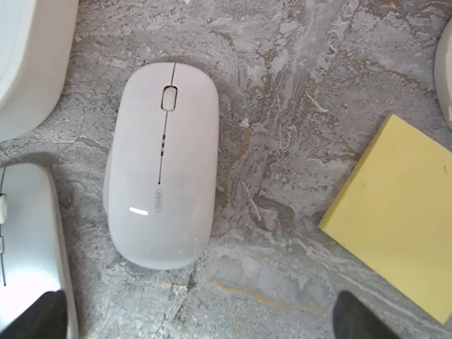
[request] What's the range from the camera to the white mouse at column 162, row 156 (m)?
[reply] 0.17 m
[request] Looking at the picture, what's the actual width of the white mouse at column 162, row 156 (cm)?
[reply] 6 cm
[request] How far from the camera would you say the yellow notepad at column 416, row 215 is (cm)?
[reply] 17 cm
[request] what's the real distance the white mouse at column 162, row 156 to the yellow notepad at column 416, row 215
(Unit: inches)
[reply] 6 in
